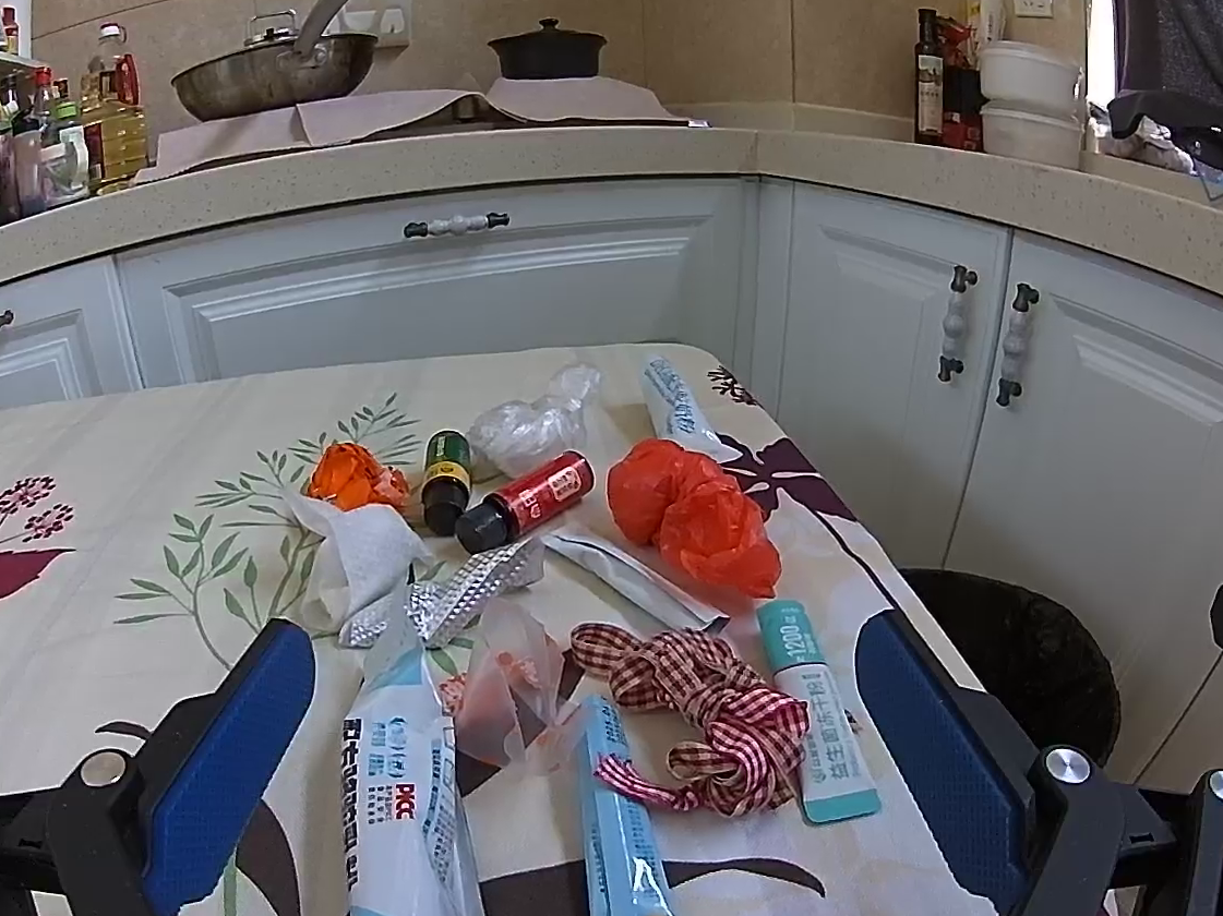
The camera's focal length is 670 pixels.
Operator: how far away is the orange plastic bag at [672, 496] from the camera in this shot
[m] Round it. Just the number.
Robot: 0.27
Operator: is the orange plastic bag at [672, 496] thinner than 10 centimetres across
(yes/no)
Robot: Yes
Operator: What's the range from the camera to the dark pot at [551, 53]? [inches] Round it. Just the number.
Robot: 35
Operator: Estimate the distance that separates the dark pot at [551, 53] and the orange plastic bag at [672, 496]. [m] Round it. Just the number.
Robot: 0.88
